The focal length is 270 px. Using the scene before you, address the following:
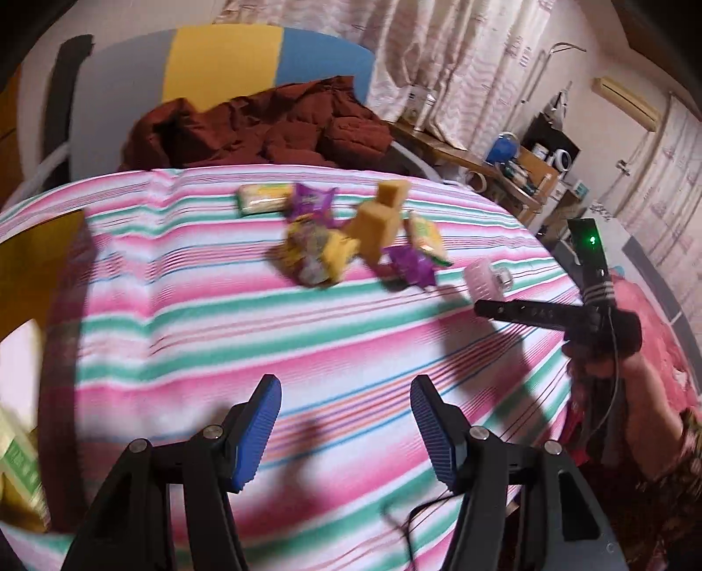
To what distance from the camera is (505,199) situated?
1.618 meters

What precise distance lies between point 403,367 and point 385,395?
0.035m

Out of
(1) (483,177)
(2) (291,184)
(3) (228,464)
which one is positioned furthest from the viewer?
(1) (483,177)

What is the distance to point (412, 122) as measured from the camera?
1063mm

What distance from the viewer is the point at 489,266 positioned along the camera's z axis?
0.862ft

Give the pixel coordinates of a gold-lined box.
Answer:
(31, 246)

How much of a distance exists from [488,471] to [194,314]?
0.216 meters

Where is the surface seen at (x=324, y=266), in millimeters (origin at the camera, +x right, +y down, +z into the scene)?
(-18, -35, 235)

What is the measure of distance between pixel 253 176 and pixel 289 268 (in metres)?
0.214

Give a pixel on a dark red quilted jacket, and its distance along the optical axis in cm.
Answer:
(263, 128), 71.7 cm

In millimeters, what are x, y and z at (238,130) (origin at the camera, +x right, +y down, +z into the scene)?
(-336, -555, 671)

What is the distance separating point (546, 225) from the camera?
1.985m

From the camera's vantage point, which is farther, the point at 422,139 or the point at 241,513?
the point at 422,139

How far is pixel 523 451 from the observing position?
65mm

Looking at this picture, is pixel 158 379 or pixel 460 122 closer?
pixel 158 379

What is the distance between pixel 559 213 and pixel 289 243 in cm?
289.8

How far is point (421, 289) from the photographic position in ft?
0.989

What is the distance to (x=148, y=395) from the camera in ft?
0.469

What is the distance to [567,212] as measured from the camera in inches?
74.72
